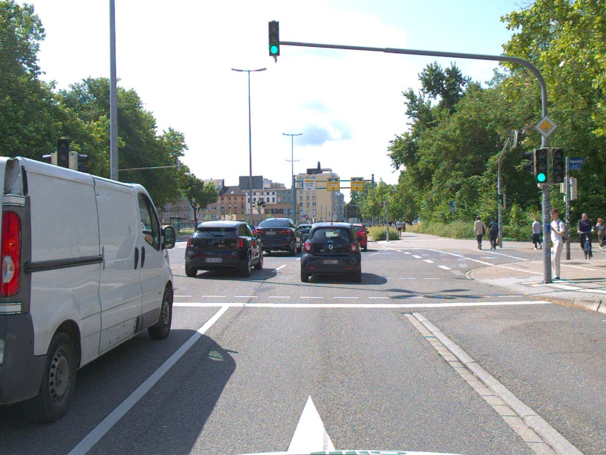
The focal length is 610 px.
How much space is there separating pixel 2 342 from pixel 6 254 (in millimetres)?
521

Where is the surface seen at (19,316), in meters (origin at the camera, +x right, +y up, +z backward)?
(-1.85, -0.55, -4.07)

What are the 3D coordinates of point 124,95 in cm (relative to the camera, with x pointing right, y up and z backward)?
(-2081, 1460, -7192)

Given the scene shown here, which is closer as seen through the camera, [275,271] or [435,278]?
[435,278]

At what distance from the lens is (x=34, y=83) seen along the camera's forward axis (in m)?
44.0

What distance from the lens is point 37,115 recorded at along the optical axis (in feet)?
131

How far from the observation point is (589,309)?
33.5 feet

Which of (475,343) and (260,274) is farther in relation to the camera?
(260,274)

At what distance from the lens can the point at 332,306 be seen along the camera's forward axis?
11536 millimetres

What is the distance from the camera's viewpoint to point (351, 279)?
55.9 ft

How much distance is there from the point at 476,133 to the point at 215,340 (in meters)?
46.6

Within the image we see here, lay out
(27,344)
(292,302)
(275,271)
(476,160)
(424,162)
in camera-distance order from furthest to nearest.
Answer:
(424,162), (476,160), (275,271), (292,302), (27,344)

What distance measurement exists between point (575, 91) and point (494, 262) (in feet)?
23.8

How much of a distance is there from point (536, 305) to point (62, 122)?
4034cm

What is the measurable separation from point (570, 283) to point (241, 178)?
109 feet

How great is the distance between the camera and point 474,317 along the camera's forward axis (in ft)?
32.4

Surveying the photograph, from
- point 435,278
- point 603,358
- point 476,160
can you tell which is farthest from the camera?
point 476,160

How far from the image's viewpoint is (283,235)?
90.9ft

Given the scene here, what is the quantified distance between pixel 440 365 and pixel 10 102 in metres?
39.7

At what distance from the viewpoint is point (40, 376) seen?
4548 millimetres

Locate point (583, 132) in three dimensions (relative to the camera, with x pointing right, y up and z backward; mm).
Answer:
(16886, 5442, -36155)

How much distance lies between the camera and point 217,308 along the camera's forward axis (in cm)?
1114

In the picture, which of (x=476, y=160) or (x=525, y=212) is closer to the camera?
(x=525, y=212)
